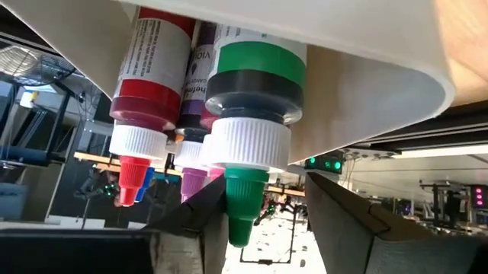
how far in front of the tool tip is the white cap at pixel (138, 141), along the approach 1.7 centimeters ahead.
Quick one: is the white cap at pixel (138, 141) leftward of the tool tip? yes
